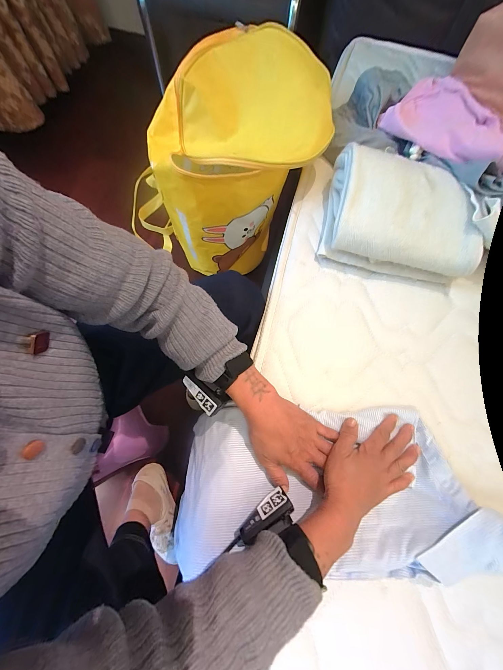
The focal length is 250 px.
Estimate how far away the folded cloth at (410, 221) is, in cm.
44.9
